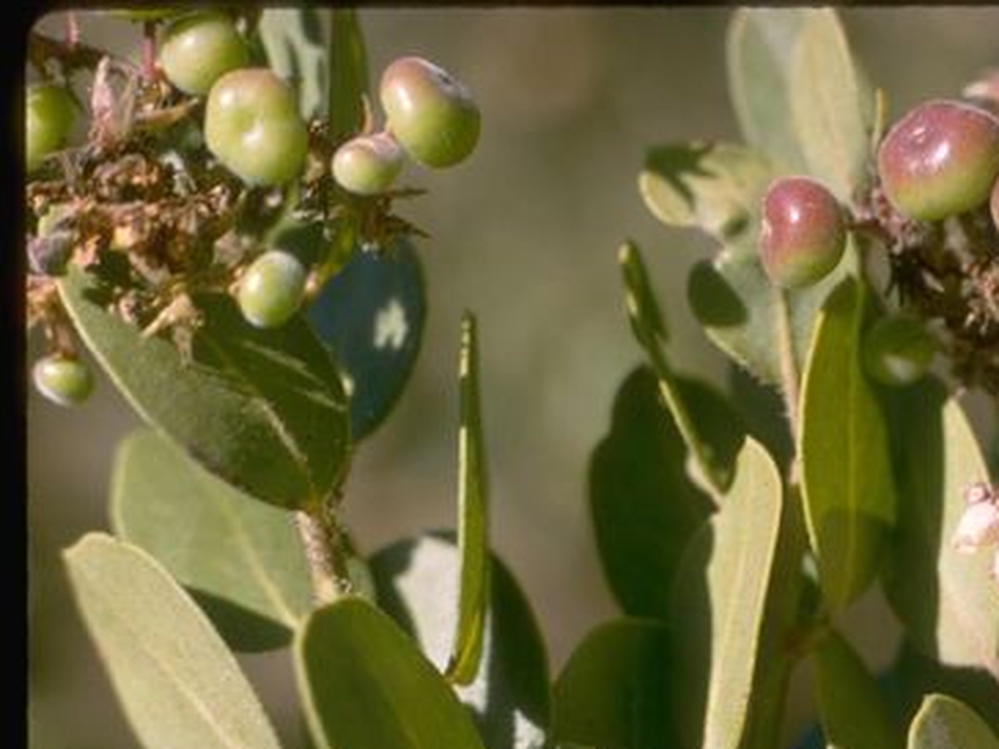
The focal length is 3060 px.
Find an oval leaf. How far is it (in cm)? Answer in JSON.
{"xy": [728, 604], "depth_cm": 22.2}
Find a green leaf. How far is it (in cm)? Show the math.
Location: (470, 514)
Edges: (470, 314), (470, 681)
Size in pixels = 681 - 314 = 367 px
Actual size ≈ 2.6 cm
Distance from the camera = focal length × actual size / size in pixels = 3060 × 2.6 / 367 = 21.7 cm
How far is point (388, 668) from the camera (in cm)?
19.6
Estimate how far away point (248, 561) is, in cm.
24.4
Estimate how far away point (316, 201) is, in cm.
21.7
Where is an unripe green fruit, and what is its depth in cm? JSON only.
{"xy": [942, 160], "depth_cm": 21.6}
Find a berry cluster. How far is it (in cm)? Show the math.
Location: (212, 182)
Edges: (31, 231), (476, 111)
Size in pixels = √((476 - 31)² + (231 - 111)²) = 461 px
Actual size ≈ 3.2 cm
Distance from the camera = focal length × actual size / size in pixels = 3060 × 3.2 / 461 = 21.2 cm
